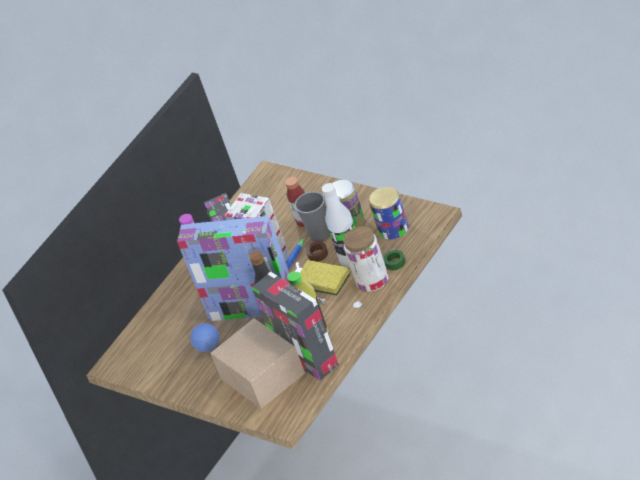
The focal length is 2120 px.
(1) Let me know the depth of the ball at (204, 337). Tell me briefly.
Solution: About 4.9 m from the camera.
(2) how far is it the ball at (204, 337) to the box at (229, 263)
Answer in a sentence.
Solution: I'd say 0.2 m.
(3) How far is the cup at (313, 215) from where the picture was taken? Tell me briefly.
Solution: Depth: 5.0 m.
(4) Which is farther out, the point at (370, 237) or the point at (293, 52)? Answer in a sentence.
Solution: I think the point at (293, 52).
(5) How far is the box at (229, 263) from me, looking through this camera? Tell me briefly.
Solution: 4.8 m.
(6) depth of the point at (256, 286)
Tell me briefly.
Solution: 4.7 m or so.
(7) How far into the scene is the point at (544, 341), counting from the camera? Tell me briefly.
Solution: Roughly 5.7 m from the viewpoint.
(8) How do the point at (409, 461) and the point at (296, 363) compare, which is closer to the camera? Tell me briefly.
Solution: Should be the point at (296, 363).
